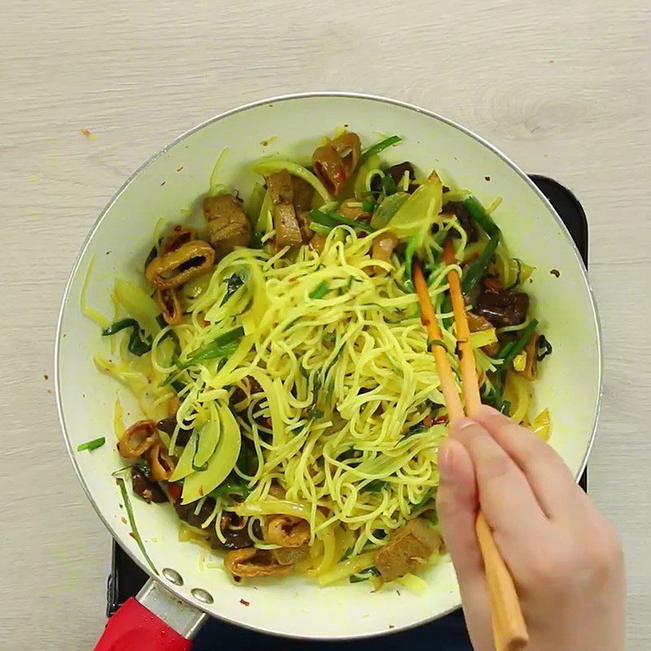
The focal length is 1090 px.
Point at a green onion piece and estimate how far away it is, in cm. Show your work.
Location: (133, 522)
Edges: (118, 477), (155, 574)
Apparent size = √((155 - 118)² + (574 - 477)²) = 104 px
Actual size ≈ 5.0 cm
Distance = focal length × actual size / apparent size = 1090 × 5.0 / 104 = 52.4 cm
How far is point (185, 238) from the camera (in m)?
0.543
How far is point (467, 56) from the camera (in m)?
0.593
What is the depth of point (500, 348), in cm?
54.5
